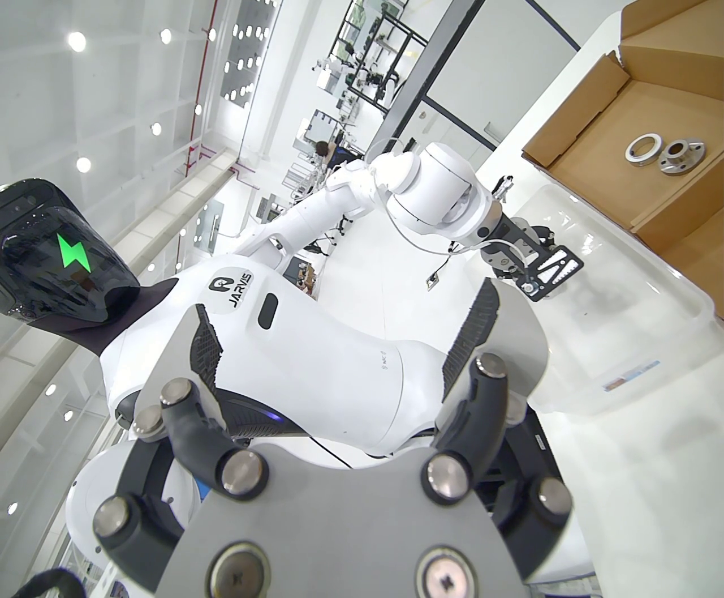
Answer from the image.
- Tell me the distance from the viewpoint to the spot at pixel (375, 325).
- The spot at pixel (375, 325) appears at a camera distance of 2.60 m.
- Which has the larger depth value, the spot at pixel (74, 418) or the brown box at (599, 170)?
- Ranking the spot at pixel (74, 418) and the brown box at (599, 170) by depth, the farther comes out as the spot at pixel (74, 418).
- How far back is the spot at pixel (270, 18) relative to the spot at pixel (48, 432), as seen by the camera?
- The depth of the spot at pixel (270, 18) minus the depth of the spot at pixel (48, 432) comes out to 0.52 m.
